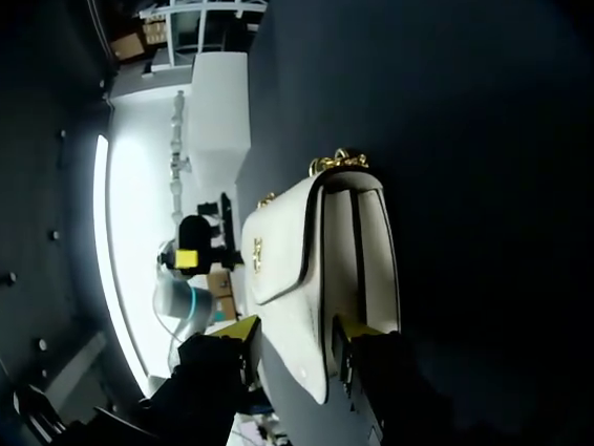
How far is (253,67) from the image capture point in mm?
425

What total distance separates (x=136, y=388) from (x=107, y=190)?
296.8 cm

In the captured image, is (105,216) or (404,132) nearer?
(404,132)

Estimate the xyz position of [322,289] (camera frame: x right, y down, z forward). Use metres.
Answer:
(0.012, 0.031, 0.099)

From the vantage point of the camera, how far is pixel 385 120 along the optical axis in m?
0.115

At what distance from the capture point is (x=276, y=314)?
0.507 feet

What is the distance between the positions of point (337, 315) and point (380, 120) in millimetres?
115

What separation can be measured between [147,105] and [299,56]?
11.485 ft

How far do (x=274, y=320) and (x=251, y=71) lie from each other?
1.761ft

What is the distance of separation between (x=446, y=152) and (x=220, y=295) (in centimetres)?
281.2

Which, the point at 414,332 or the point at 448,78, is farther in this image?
the point at 414,332

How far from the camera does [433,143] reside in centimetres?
8.8

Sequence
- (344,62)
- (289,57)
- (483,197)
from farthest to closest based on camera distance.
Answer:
1. (289,57)
2. (344,62)
3. (483,197)

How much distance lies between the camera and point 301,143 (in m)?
0.227

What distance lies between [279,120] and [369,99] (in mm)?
190

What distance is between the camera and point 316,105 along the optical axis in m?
0.188

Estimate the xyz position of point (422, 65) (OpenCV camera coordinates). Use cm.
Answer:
(6.4, -8.2, 8.0)

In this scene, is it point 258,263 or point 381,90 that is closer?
point 381,90

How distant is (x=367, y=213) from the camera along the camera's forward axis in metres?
0.123

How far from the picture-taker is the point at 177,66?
232.5 centimetres

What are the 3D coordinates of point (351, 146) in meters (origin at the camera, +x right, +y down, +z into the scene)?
(0.039, -0.055, 0.151)

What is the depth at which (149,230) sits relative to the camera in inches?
94.97

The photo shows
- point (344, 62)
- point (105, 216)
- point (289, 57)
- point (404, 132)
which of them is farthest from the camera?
point (105, 216)
